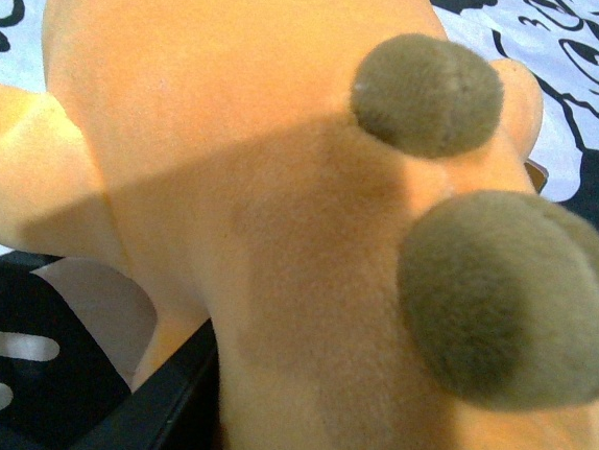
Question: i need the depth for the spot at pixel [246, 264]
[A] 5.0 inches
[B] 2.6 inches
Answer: B

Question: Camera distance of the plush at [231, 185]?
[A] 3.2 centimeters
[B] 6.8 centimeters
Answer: B

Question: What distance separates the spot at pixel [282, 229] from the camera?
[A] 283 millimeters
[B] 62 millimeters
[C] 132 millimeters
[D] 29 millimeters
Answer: B

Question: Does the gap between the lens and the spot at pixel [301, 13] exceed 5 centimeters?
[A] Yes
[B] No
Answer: A

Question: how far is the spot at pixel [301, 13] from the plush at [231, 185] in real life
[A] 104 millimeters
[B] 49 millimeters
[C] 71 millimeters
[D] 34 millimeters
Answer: D

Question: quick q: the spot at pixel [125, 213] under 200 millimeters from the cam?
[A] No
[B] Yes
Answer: B

